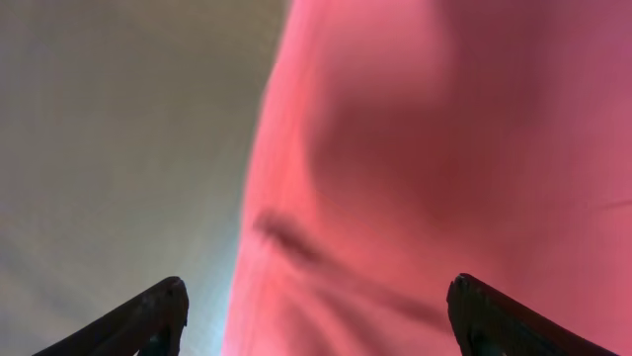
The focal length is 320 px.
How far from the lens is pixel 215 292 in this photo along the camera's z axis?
7.91 inches

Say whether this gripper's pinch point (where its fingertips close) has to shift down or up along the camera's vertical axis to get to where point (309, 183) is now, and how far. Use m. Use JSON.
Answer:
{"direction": "up", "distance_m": 0.031}

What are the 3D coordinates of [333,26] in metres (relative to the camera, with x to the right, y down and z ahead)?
(0.009, -0.090, 0.190)

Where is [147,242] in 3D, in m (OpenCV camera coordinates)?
(-0.111, 0.041, 0.207)

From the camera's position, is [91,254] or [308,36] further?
[91,254]

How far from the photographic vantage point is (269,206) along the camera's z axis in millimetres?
196

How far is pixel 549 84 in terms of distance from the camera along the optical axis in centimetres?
17.5

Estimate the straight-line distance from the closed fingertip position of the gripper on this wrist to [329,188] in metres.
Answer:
0.099

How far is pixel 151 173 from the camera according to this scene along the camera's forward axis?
205 mm

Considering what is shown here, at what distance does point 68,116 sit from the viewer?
21.3 cm

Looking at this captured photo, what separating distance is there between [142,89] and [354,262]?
17.2 centimetres

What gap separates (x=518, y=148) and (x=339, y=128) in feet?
0.332

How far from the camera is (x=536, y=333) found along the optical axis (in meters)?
0.060

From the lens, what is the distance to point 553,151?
176mm

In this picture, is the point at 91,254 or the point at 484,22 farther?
the point at 91,254

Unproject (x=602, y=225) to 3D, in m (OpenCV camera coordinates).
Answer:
(0.155, 0.026, 0.173)

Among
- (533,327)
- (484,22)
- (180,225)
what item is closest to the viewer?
(533,327)

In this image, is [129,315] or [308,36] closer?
[129,315]

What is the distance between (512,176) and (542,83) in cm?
5.4

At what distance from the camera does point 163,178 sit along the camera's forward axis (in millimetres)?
204

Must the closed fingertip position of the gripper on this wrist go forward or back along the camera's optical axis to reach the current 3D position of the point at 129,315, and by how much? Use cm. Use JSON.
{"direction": "back", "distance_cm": 2.7}

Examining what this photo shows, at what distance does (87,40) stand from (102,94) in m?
0.038

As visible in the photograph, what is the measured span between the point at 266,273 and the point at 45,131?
178 mm

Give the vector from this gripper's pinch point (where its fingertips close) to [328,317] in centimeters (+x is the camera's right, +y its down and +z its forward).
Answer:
(0.7, 5.0, 9.7)

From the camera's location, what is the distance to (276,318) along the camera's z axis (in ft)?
0.643

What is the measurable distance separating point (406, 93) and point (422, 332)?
0.139 metres

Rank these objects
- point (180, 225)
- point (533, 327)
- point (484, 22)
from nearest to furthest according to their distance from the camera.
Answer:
point (533, 327) < point (484, 22) < point (180, 225)
